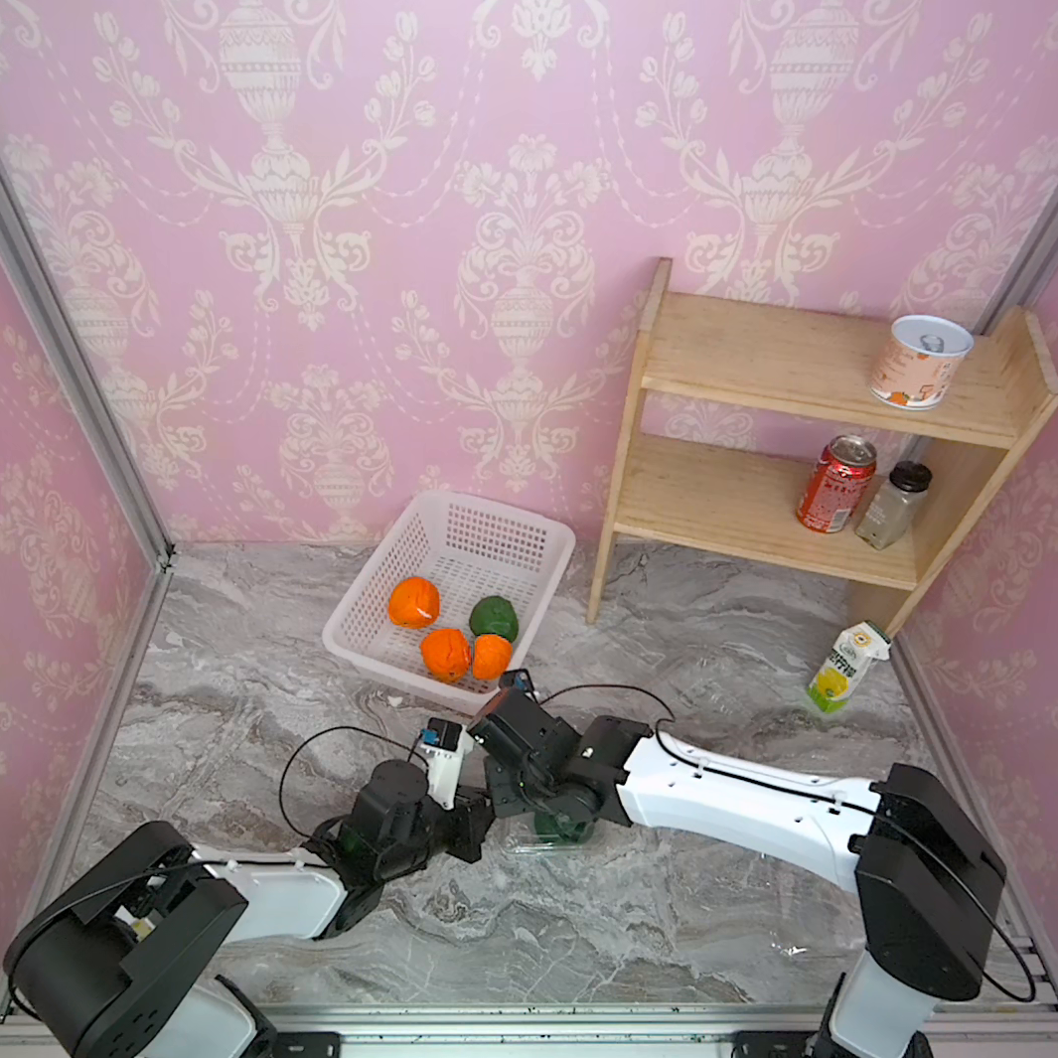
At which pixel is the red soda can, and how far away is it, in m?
(830, 497), 0.898 m
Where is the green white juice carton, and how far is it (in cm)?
(856, 650), 93.5 cm
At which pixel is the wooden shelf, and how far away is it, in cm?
(837, 508), 90.4 cm
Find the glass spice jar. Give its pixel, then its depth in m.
(885, 522), 0.898 m
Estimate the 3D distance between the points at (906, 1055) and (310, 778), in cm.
69.3
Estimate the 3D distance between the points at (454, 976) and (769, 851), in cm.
43.9
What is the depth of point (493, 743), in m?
0.667
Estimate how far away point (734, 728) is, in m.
1.017
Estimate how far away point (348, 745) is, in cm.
99.5
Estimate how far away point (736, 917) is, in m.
0.858
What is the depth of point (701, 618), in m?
1.140
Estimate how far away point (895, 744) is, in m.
0.997
